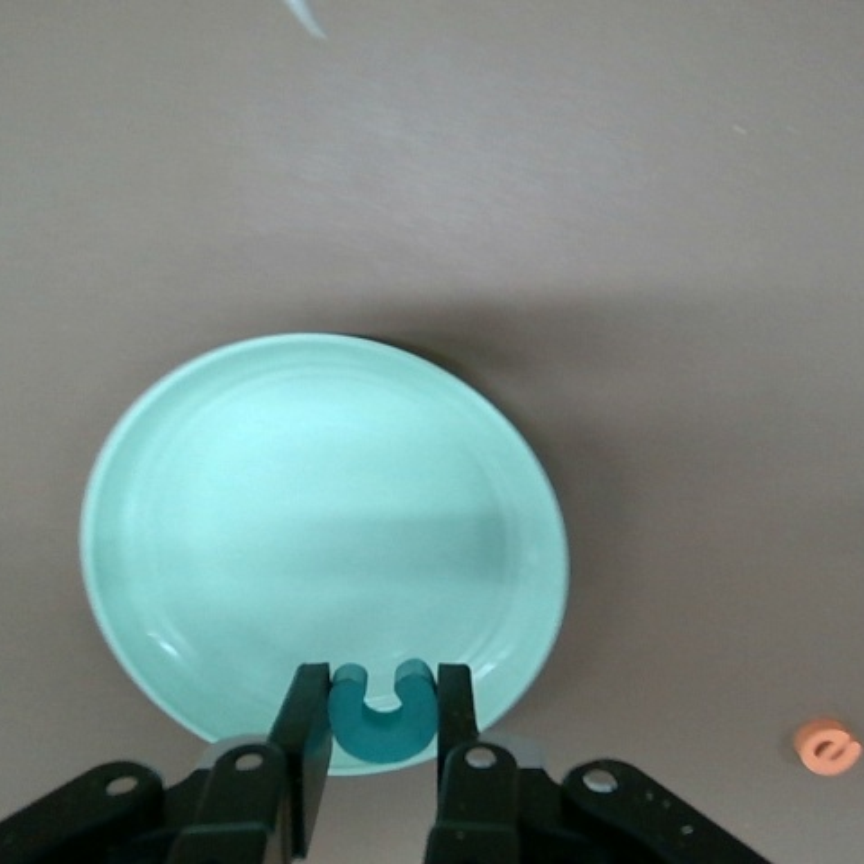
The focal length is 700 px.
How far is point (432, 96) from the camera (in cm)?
25.8
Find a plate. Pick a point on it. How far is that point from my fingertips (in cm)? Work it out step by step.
Where the fingertips would meet: at (381, 703), depth ≈ 16.4 cm
Plate: at (308, 499), depth ≈ 29.7 cm
Ahead = object depth − fingertip depth = 29.7 − 16.4 = 13.3 cm
Right of the fingertips ≈ -3.9 cm
Down from the fingertips ≈ -3.7 cm
Straight-line distance = √(ahead² + right² + down²) = √(13.3² + (-3.9)² + (-3.7)²) = 14.3 cm
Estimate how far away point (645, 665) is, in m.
0.32
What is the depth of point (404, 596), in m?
0.31
